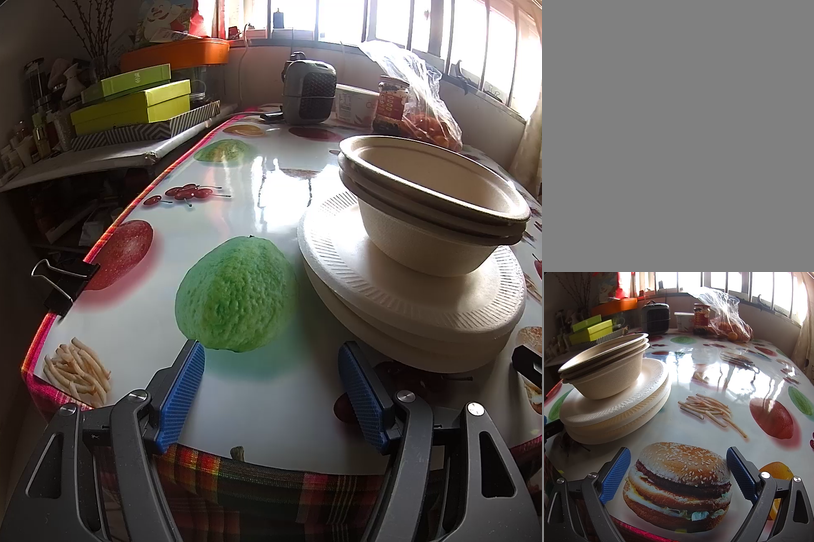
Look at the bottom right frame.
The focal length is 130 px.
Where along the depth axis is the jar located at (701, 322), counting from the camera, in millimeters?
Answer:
Looks like 414 mm.
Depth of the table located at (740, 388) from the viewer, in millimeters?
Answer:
About 194 mm from the camera.
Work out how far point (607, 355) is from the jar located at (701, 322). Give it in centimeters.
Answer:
I get 45.2 cm.
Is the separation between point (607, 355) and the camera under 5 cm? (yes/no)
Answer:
no
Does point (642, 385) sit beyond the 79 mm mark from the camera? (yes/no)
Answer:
yes
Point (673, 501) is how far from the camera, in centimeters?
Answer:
8.3 cm or so.
